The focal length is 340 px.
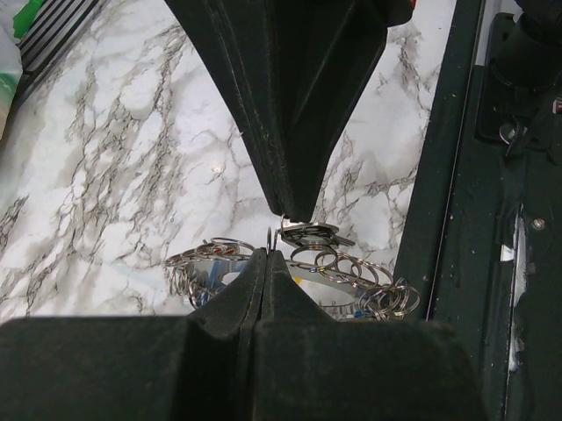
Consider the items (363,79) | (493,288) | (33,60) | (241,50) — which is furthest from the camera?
(33,60)

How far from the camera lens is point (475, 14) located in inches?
17.27

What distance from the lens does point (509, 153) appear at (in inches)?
13.37

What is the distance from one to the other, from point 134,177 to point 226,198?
104 mm

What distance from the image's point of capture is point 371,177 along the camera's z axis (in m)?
0.345

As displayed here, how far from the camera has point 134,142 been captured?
1.246 feet

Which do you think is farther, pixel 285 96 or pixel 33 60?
pixel 33 60

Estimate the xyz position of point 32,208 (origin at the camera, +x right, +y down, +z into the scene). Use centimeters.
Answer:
(-25.9, -0.7, 35.2)

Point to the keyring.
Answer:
(351,270)

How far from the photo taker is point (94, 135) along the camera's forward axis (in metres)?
0.388

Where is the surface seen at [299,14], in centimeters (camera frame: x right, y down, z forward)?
(0.5, -6.4, 10.9)

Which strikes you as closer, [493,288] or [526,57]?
[493,288]

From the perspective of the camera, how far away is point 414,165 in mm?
347

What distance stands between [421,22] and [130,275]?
45.6 cm

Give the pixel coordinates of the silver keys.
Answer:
(309, 231)

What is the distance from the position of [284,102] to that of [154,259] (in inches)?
10.00

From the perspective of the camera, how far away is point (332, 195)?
1.111 ft

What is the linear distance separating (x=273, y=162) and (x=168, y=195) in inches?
10.11

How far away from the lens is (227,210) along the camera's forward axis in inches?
13.29
